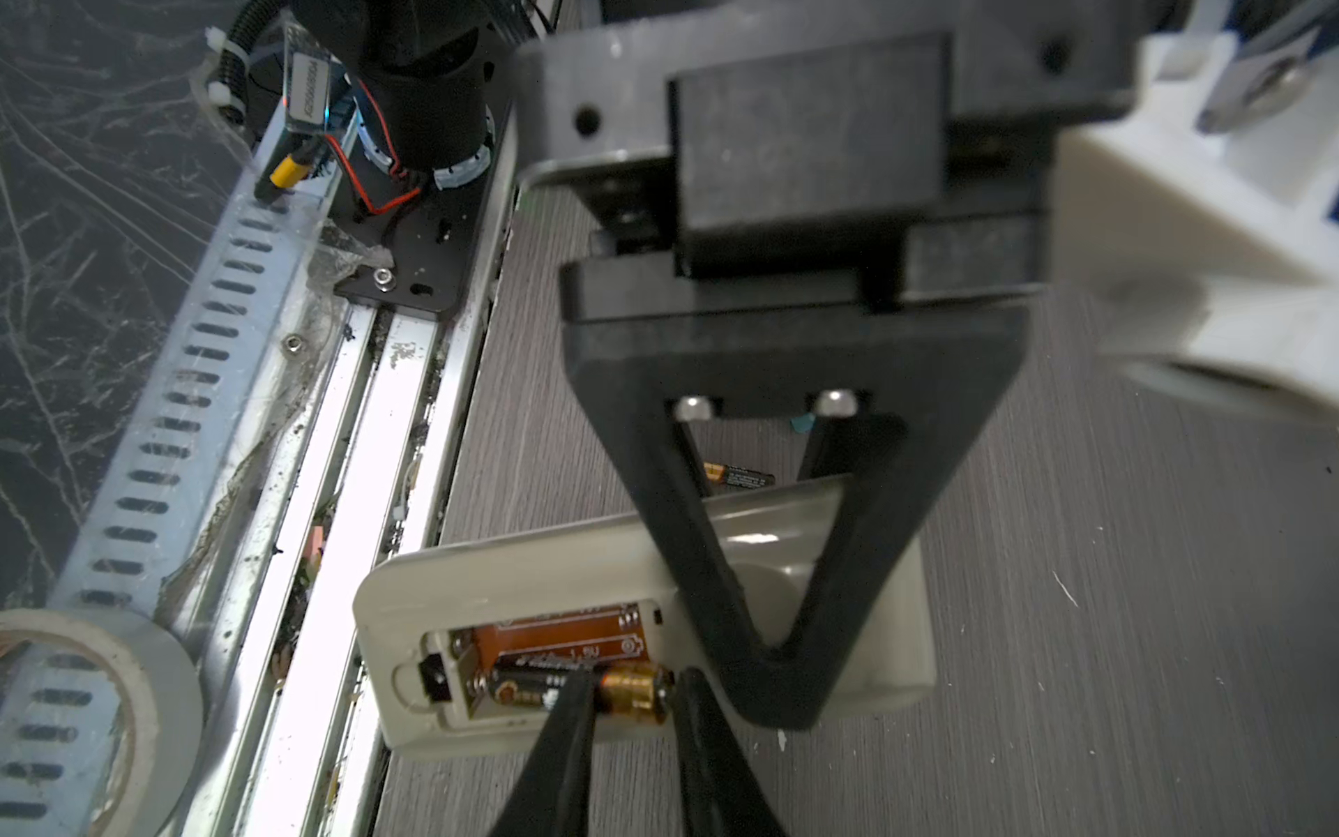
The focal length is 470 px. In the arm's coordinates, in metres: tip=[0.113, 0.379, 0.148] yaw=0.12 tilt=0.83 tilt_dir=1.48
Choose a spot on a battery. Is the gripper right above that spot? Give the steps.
Battery: pixel (628, 702)
Where the gripper would land: (629, 688)
Offset right in the picture ≈ 0.000 m
Offset up in the picture ≈ -0.003 m
Picture right, in the arm's axes = (cos(yaw), sin(yaw)) = (cos(0.12), sin(0.12)) = (0.993, 0.120)
Picture up, in the arm's axes = (-sin(yaw), cos(yaw)) = (-0.120, 0.993)
Move = offset right × picture right + offset up × picture up = 0.000 × (0.993, 0.120) + (-0.003) × (-0.120, 0.993) = (0.000, -0.003) m
Goal = tip + move = (0.113, 0.379) + (0.000, -0.003) = (0.113, 0.376) m
Distance to move = √(0.000² + (-0.003)²) = 0.003 m
Lined up (within 0.02 m)? 0.003 < 0.02, so yes
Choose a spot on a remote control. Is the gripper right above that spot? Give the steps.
Remote control: pixel (537, 573)
Where the gripper would land: (629, 688)
Offset right in the picture ≈ -0.021 m
Offset up in the picture ≈ 0.022 m
Picture right, in the arm's axes = (cos(yaw), sin(yaw)) = (cos(0.12), sin(0.12)) = (0.993, 0.120)
Picture up, in the arm's axes = (-sin(yaw), cos(yaw)) = (-0.120, 0.993)
Move = offset right × picture right + offset up × picture up = -0.021 × (0.993, 0.120) + 0.022 × (-0.120, 0.993) = (-0.023, 0.019) m
Goal = tip + move = (0.113, 0.379) + (-0.023, 0.019) = (0.090, 0.398) m
Distance to move = √((-0.023)² + 0.019²) = 0.030 m
Lined up (within 0.02 m)? 0.030 ≥ 0.02, so no
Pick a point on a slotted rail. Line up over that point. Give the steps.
Slotted rail: pixel (195, 376)
Where the gripper would land: (629, 688)
Offset right in the picture ≈ -0.173 m
Offset up in the picture ≈ 0.107 m
Picture right, in the arm's axes = (cos(yaw), sin(yaw)) = (cos(0.12), sin(0.12)) = (0.993, 0.120)
Picture up, in the arm's axes = (-sin(yaw), cos(yaw)) = (-0.120, 0.993)
Move = offset right × picture right + offset up × picture up = -0.173 × (0.993, 0.120) + 0.107 × (-0.120, 0.993) = (-0.185, 0.085) m
Goal = tip + move = (0.113, 0.379) + (-0.185, 0.085) = (-0.072, 0.464) m
Distance to move = √((-0.185)² + 0.085²) = 0.204 m
Already lined up (within 0.02 m)? 0.204 ≥ 0.02, so no
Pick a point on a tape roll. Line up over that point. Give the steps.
Tape roll: pixel (155, 677)
Where the gripper would land: (629, 688)
Offset right in the picture ≈ -0.147 m
Offset up in the picture ≈ -0.007 m, after correcting for the viewing angle (in raw pixels, the point is above the landing spot)
Picture right, in the arm's axes = (cos(yaw), sin(yaw)) = (cos(0.12), sin(0.12)) = (0.993, 0.120)
Picture up, in the arm's axes = (-sin(yaw), cos(yaw)) = (-0.120, 0.993)
Move = offset right × picture right + offset up × picture up = -0.147 × (0.993, 0.120) + (-0.007) × (-0.120, 0.993) = (-0.145, -0.025) m
Goal = tip + move = (0.113, 0.379) + (-0.145, -0.025) = (-0.032, 0.354) m
Distance to move = √((-0.145)² + (-0.025)²) = 0.147 m
Already lined up (within 0.02 m)? 0.147 ≥ 0.02, so no
